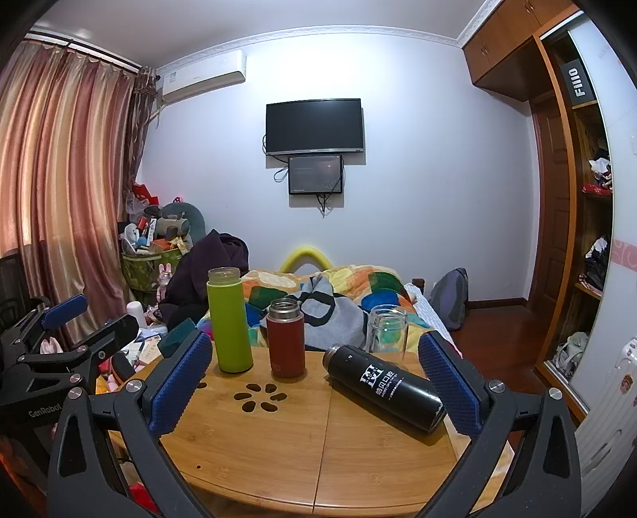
Input: Estimate the depth separation of the dark teal cup at (177, 333) relative to the black cup at (384, 389). Use millimetres. Leave out the unit.
Output: 120
Input: Which is the more distant of the round wooden table at (303, 450) and the tall green cup at (230, 321)?
Output: tall green cup
Input: What is the distance between the camera and the red cup at (286, 339) in millimetres? Leave out the unit.
Output: 367
Input: Say how far the round wooden table at (303, 450) is from the dark teal cup at (177, 333). Use millimetres. Leave out the unit.
Output: 307
